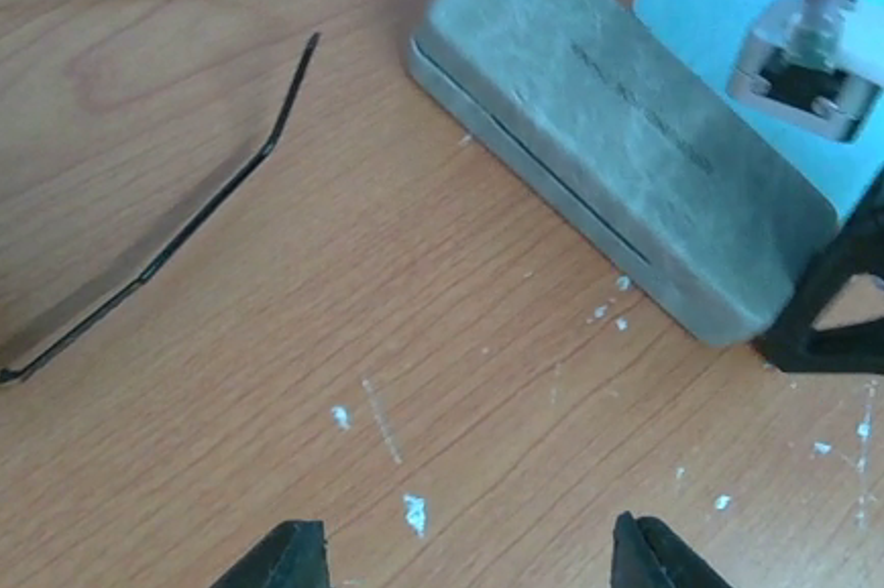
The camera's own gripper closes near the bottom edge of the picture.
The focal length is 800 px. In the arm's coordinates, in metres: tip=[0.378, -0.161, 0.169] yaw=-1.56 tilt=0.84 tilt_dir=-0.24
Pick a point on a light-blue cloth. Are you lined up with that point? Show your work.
Light-blue cloth: at (701, 9)
Going straight down, the gripper lands at: (331, 578)
Error right in the image ≈ 0.150 m
Error up in the image ≈ 0.235 m
Image right, in the arm's axes = (cos(yaw), sin(yaw)) = (cos(-1.56), sin(-1.56)) = (0.011, -1.000)
Image up, in the arm's axes = (-sin(yaw), cos(yaw)) = (1.000, 0.011)
Move = error right × image right + error up × image up = 0.150 × (0.011, -1.000) + 0.235 × (1.000, 0.011) = (0.237, -0.147) m
New position = tip + move = (0.378, -0.161) + (0.237, -0.147) = (0.615, -0.308) m
Length of the move = √(0.237² + (-0.147)²) = 0.279 m
Lined up (within 0.02 m)? 0.279 ≥ 0.02, so no
